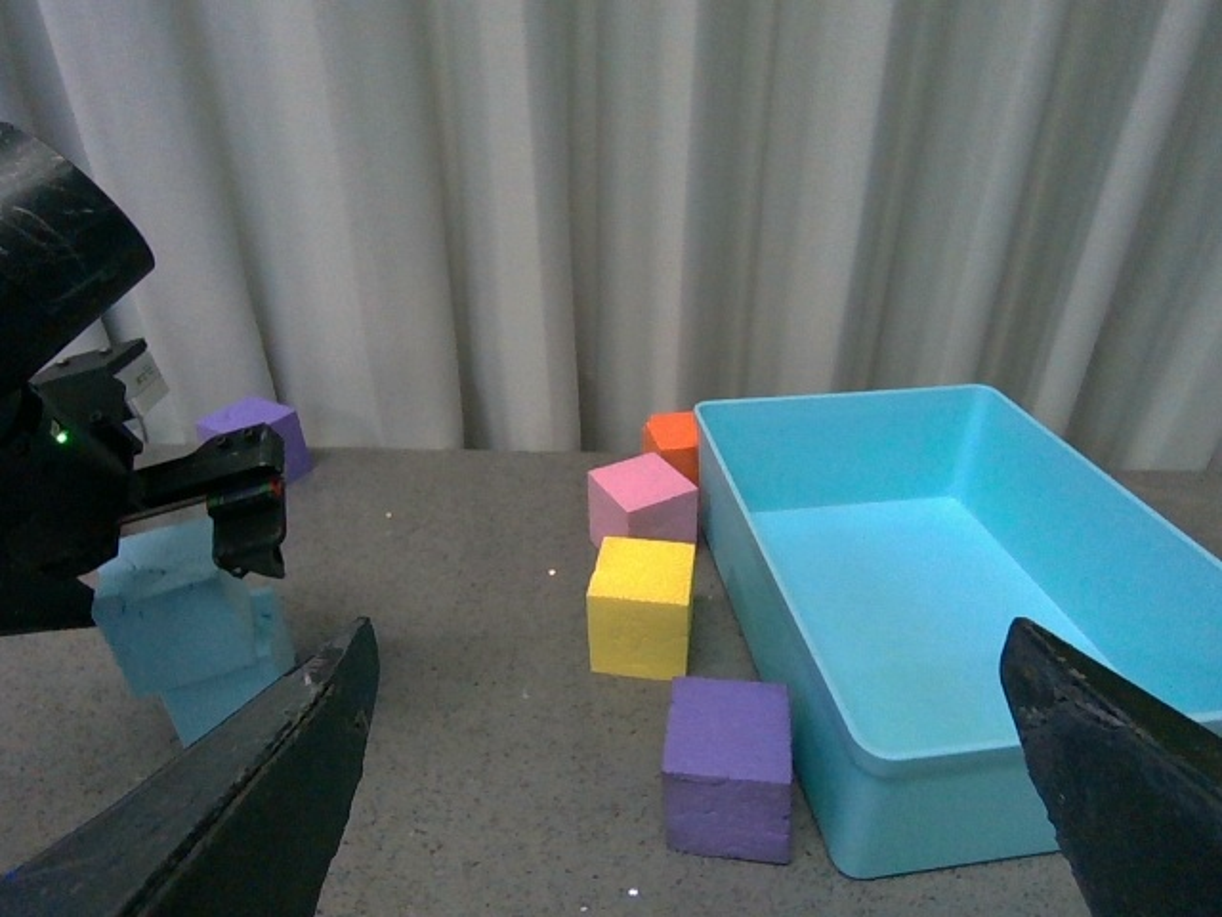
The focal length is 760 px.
Teleop here, how wide is the block at pixel 728,755 so I can set the jaws?
(A) 6 millimeters (B) 57 millimeters (C) 27 millimeters (D) 13 millimeters
Answer: B
how far the block at pixel 728,755 from the turquoise bin at pixel 884,526
(A) 463 millimeters (B) 309 millimeters
Answer: B
What is the longest measurement of the block at pixel 728,755?
(A) 139 millimeters (B) 81 millimeters (C) 48 millimeters (D) 28 millimeters
Answer: B
